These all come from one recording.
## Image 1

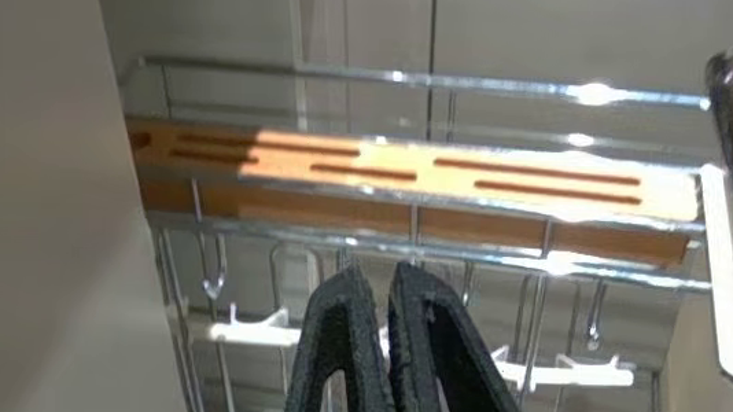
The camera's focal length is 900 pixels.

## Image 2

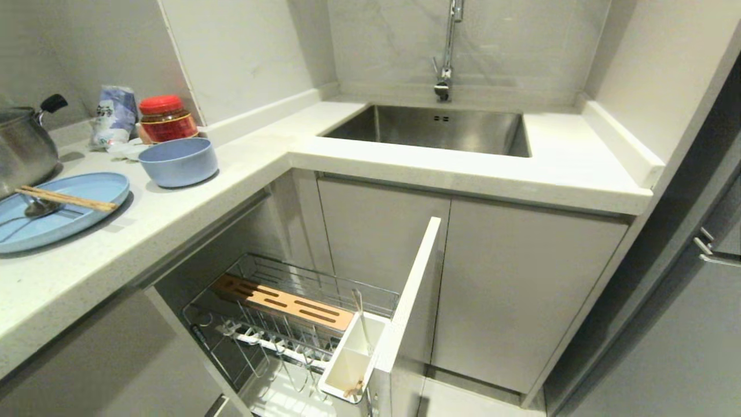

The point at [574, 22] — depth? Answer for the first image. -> roughly 26.1 inches
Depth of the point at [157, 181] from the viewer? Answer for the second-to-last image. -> roughly 21.8 inches
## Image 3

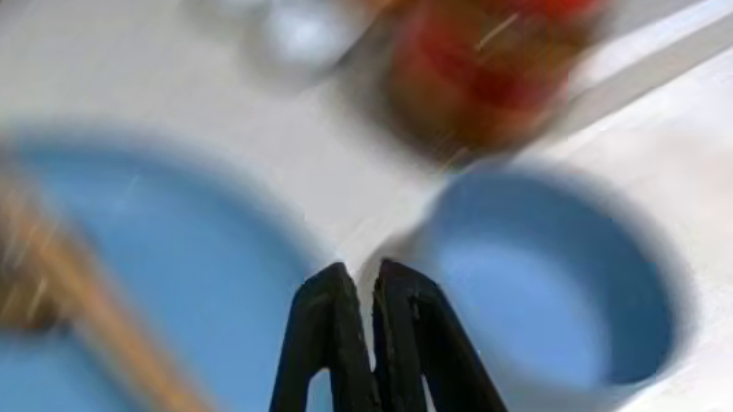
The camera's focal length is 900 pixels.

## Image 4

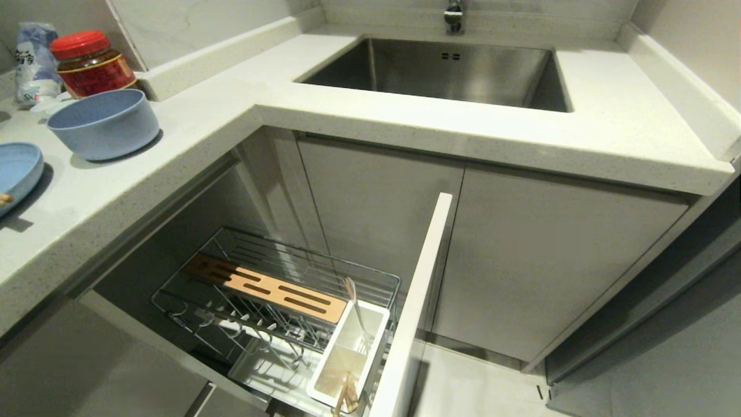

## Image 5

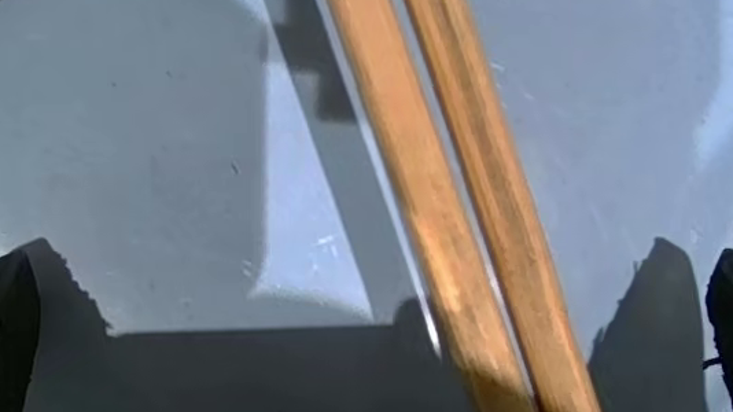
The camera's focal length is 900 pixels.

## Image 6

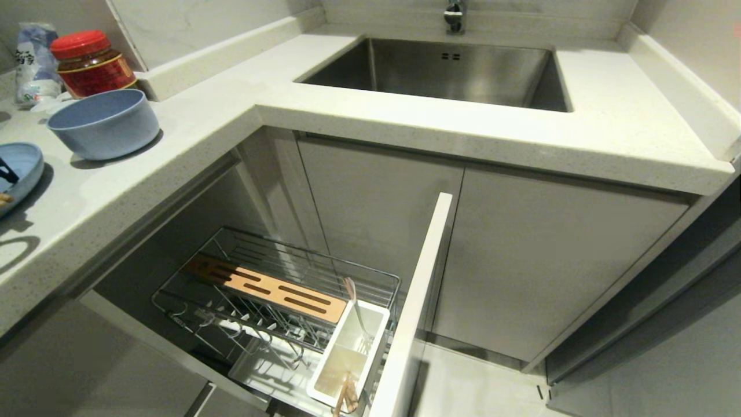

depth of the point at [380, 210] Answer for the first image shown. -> roughly 21.0 inches
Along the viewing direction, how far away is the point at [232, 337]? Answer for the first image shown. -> roughly 21.9 inches
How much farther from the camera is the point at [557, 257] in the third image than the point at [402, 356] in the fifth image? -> 11.2 inches
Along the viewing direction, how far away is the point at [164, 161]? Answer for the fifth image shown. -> roughly 5.2 inches
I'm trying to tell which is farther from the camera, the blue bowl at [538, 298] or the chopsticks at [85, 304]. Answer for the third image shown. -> the blue bowl
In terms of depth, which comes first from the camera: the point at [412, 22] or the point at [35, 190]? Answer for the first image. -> the point at [35, 190]
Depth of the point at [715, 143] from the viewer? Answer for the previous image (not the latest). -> roughly 5.6 inches
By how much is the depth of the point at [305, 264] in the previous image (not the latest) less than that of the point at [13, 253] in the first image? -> 5.5 inches
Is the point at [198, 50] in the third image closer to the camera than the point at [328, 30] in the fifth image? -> no
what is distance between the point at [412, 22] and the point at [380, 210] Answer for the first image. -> roughly 8.0 inches
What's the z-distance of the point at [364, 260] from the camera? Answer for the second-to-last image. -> roughly 5.2 inches
